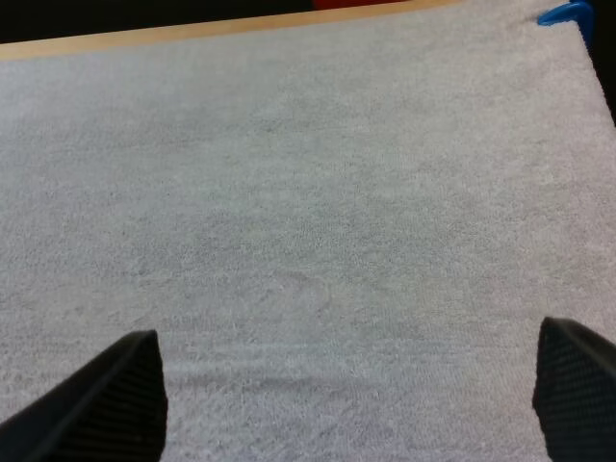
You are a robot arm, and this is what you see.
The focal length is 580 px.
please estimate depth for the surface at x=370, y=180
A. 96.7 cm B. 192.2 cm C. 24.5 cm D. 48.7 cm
D.
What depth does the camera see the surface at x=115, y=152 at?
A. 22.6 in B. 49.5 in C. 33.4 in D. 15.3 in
A.
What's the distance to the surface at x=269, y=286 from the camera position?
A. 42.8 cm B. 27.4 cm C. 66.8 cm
A.
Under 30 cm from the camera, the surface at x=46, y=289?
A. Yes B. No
B.
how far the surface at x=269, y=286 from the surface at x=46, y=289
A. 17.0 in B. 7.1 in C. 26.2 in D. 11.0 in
B.
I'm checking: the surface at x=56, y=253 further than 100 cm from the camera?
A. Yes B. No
B.
